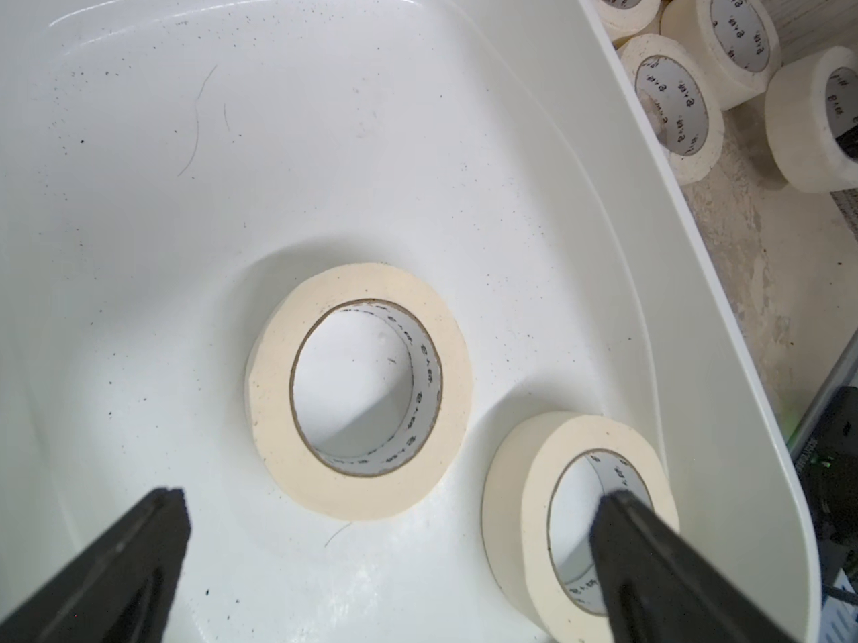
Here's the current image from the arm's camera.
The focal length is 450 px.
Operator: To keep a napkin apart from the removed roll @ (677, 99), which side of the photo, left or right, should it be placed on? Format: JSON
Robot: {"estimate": "left"}
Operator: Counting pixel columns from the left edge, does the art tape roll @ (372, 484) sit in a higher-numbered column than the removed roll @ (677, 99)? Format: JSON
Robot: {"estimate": "no"}
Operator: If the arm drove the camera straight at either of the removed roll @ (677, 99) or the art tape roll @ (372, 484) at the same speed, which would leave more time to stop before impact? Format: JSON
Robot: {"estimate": "the removed roll"}
